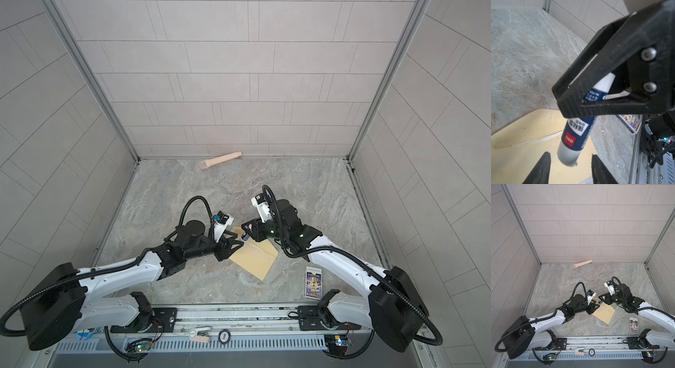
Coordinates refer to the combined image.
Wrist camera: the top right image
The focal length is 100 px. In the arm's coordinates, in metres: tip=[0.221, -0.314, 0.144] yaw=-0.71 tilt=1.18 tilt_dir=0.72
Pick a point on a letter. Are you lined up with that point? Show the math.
Letter: pixel (546, 138)
Spot straight below the gripper: (566, 159)
Gap right in the picture ~ -0.007 m
Gap up in the picture ~ 0.061 m
Picture right, in the arm's axes = (cos(yaw), sin(yaw)) = (cos(-0.71), sin(-0.71)) = (0.758, -0.652)
Picture up, in the arm's axes = (-sin(yaw), cos(yaw)) = (0.652, 0.758)
Move = gap right * picture right + gap up * picture up = -0.007 * (0.758, -0.652) + 0.061 * (0.652, 0.758) = (0.034, 0.051) m
Target = tip + move = (0.221, -0.314) + (0.034, 0.051) = (0.255, -0.263) m
Length of the move = sqrt(0.034**2 + 0.051**2) = 0.061 m
Lined up (within 0.02 m)? 0.061 >= 0.02, so no
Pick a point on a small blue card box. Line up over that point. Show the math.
Small blue card box: pixel (629, 122)
Spot straight below the gripper: (566, 159)
Gap right in the picture ~ 0.245 m
Gap up in the picture ~ 0.132 m
Picture right, in the arm's axes = (cos(yaw), sin(yaw)) = (cos(-0.71), sin(-0.71)) = (0.758, -0.652)
Picture up, in the arm's axes = (-sin(yaw), cos(yaw)) = (0.652, 0.758)
Move = gap right * picture right + gap up * picture up = 0.245 * (0.758, -0.652) + 0.132 * (0.652, 0.758) = (0.272, -0.060) m
Target = tip + move = (0.221, -0.314) + (0.272, -0.060) = (0.493, -0.374) m
Length of the move = sqrt(0.272**2 + (-0.060)**2) = 0.279 m
Lined up before moving (within 0.02 m)? 0.279 >= 0.02, so no
